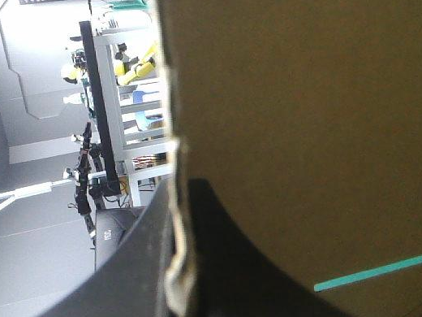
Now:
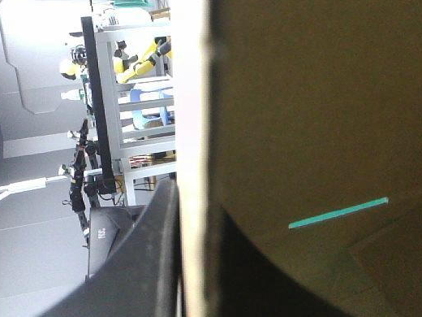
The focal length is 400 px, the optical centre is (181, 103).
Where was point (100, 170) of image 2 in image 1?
[104, 172]
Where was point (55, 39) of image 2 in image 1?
[56, 44]
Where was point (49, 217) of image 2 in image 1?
[56, 221]
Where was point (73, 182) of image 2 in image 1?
[78, 185]
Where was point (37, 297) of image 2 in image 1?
[47, 301]
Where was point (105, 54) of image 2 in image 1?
[104, 57]
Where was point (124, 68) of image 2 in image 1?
[125, 70]
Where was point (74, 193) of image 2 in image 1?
[79, 196]
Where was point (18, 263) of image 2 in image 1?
[27, 268]
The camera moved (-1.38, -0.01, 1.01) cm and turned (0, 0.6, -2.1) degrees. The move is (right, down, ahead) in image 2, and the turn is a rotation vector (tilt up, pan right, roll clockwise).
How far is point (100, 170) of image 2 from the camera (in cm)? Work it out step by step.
Match in image 1: (104, 172)
Lens distortion: small
Without the rotation = (104, 172) rotated by (0, -0.6, 2.1) degrees = (97, 169)
Parallax in x = 97 − 100 = -3 px, too small to triangulate
Depth ≈ 198.1 cm
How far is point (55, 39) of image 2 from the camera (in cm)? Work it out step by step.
Match in image 1: (56, 44)
Lens distortion: small
Without the rotation = (56, 44) rotated by (0, -0.6, 2.1) degrees = (54, 39)
Parallax in x = 54 − 55 = -1 px, too small to triangulate
Depth ≈ 472.6 cm
